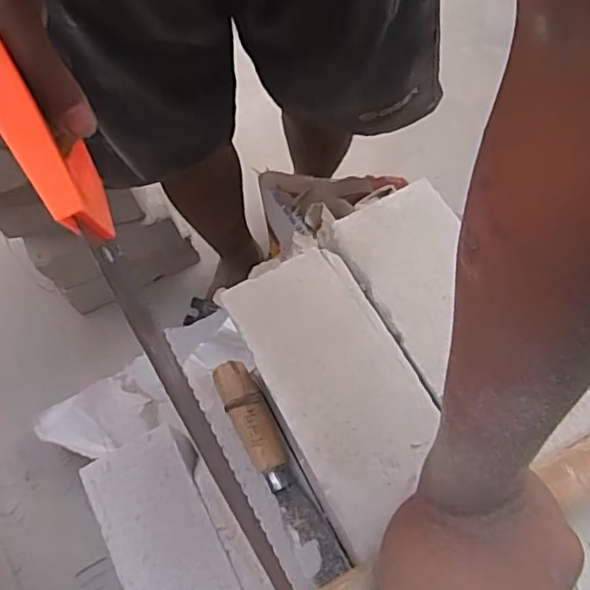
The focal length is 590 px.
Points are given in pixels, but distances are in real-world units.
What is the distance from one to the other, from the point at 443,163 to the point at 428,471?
1.070m

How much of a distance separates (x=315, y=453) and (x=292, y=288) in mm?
132

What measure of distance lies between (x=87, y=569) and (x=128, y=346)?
1.236ft

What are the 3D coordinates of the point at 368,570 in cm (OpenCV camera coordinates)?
(4.3, 15.5, 31.9)

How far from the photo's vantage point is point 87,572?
0.952 meters

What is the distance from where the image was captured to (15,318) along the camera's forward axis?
3.795 feet

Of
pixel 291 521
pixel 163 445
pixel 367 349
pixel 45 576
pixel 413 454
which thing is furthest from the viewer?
pixel 45 576

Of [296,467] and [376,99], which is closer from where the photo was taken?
[296,467]

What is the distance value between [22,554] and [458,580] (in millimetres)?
891

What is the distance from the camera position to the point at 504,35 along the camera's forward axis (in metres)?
1.369

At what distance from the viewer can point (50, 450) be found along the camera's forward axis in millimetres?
1061

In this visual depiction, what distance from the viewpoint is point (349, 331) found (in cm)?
44.4

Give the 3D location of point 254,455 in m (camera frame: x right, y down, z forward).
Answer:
(-0.036, 0.159, 0.584)

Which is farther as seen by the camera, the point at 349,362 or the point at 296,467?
the point at 296,467

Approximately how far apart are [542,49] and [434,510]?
224 millimetres

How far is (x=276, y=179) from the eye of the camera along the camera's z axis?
865 mm

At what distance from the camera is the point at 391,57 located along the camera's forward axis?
0.630 meters

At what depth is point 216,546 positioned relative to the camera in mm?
577

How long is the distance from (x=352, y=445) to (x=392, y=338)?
8.6cm

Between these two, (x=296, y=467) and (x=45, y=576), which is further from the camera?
(x=45, y=576)

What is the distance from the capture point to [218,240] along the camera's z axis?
1.037m

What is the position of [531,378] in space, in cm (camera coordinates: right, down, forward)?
(9.5, 3.3, 22.1)

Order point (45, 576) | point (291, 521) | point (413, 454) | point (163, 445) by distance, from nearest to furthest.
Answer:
point (413, 454)
point (291, 521)
point (163, 445)
point (45, 576)
